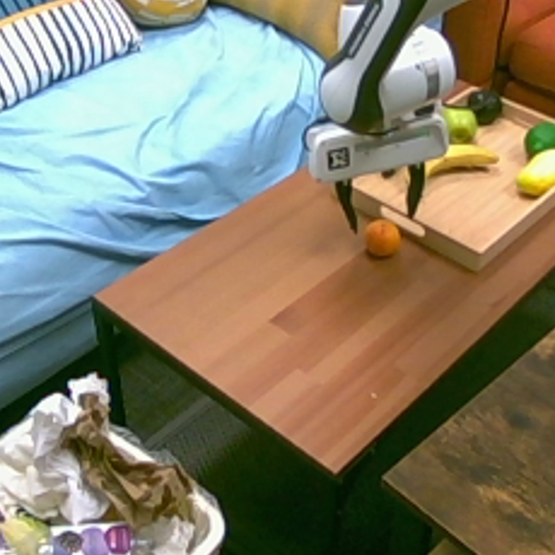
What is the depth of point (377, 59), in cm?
107.9
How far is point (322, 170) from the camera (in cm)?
132.4
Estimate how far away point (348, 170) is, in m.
1.334
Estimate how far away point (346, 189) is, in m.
1.356
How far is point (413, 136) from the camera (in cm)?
133.7
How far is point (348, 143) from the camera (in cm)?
131.7
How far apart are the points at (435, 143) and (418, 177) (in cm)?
5.9
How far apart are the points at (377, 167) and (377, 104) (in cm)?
22.5
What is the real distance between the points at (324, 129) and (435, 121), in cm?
15.4
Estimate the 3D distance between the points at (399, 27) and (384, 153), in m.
0.320
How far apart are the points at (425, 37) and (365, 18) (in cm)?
13.4
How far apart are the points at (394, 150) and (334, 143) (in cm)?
9.1
